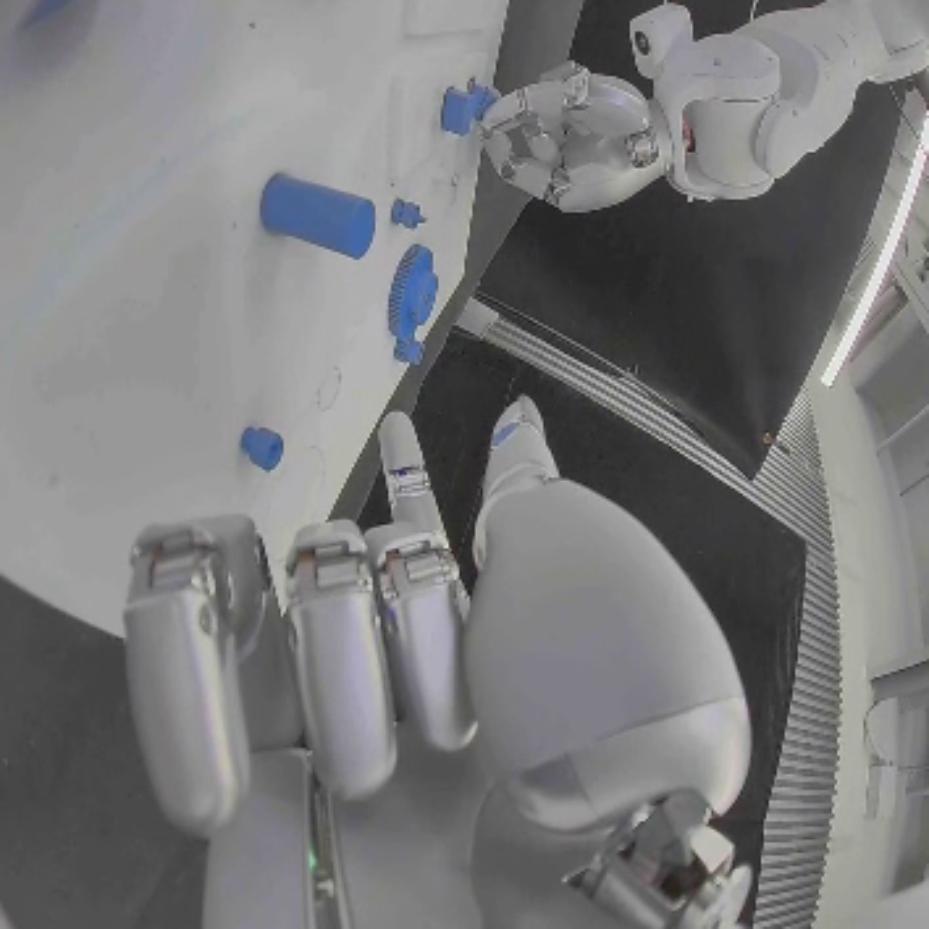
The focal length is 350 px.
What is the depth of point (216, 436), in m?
0.105
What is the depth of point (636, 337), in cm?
105.2
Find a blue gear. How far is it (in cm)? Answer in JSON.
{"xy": [413, 297], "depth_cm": 24.5}
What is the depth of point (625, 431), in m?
1.015
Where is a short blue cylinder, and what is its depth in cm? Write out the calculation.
Location: (342, 221)
Edge pixels: (309, 240), (326, 188)
Span in the image = sqrt((326 - 309)^2 + (240 - 188)^2) = 55 px
True span ≈ 1.5 cm
Distance = focal length * true span / span in the image = 350 * 1.5 / 55 = 9.5 cm
